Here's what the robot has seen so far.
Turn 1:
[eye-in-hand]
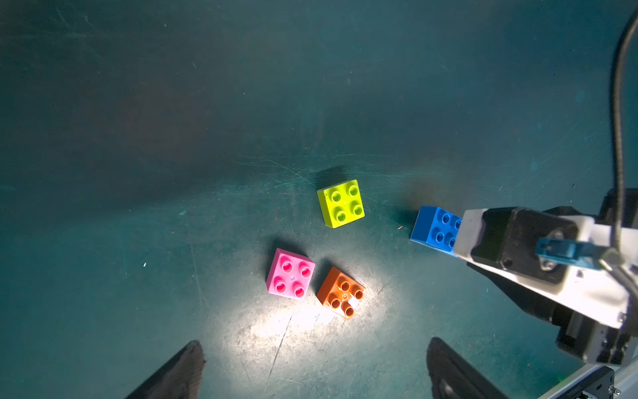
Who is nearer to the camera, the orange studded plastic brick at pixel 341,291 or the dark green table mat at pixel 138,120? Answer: dark green table mat
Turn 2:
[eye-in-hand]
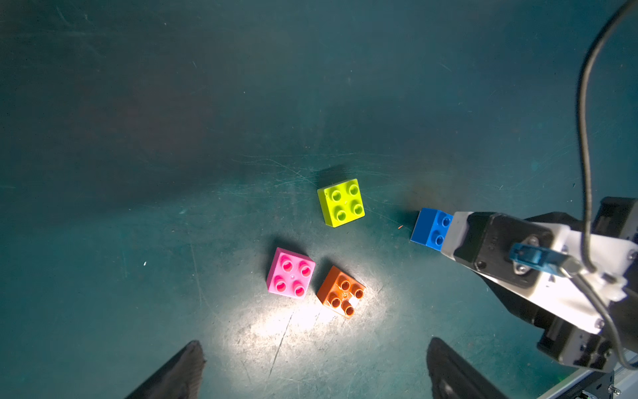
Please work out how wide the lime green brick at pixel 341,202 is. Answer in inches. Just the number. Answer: 1.4
